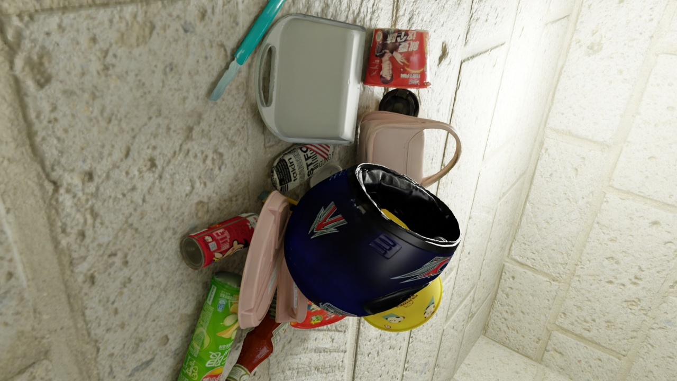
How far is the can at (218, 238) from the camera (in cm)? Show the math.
Endpoints: (180, 251), (257, 221)
Real size: about 13.0 cm
Size in pixels = sqrt((257 - 180)^2 + (251 - 221)^2) = 83 px
Focal length: about 490 px
Distance from the camera = focal length * real size / size in pixels = 490 * 13.0 / 83 = 76.7 cm
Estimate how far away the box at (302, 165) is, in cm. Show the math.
Endpoints: (274, 188), (330, 144)
Real size: about 12.8 cm
Size in pixels = sqrt((330 - 274)^2 + (188 - 144)^2) = 71 px
Distance from the camera = focal length * real size / size in pixels = 490 * 12.8 / 71 = 88.3 cm
